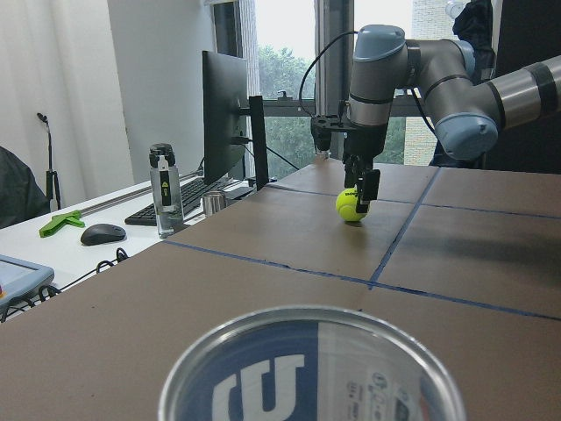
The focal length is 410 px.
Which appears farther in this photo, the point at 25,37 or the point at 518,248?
the point at 25,37

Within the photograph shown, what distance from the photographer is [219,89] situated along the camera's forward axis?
102.8cm

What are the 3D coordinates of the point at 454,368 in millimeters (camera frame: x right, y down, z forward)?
(176, 158, 412)

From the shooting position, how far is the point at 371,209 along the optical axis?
903 millimetres

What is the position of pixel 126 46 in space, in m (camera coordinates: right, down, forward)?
(-0.827, -0.890, 2.183)

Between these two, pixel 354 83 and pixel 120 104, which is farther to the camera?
pixel 120 104

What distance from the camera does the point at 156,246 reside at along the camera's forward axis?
0.751 m

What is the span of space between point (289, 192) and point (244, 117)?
0.403m

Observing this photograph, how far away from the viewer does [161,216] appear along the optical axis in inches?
40.08

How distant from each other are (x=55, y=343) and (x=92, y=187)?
2.172m

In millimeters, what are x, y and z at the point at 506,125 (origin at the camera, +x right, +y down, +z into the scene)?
(333, -129, 602)

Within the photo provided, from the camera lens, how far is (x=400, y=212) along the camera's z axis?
2.872 ft

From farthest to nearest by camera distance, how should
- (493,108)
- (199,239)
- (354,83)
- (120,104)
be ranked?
(120,104), (199,239), (354,83), (493,108)

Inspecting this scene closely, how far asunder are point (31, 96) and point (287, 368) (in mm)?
2521

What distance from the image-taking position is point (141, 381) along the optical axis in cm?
41.3

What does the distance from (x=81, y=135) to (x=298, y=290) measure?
2.209m

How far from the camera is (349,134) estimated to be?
71.1cm

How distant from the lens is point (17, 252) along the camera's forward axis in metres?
0.986

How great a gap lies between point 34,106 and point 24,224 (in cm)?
148.2

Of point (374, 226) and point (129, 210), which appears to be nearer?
point (374, 226)

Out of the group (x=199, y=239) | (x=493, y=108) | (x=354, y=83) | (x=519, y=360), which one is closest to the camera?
(x=519, y=360)

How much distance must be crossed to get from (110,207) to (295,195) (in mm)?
654

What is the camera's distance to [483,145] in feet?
1.934
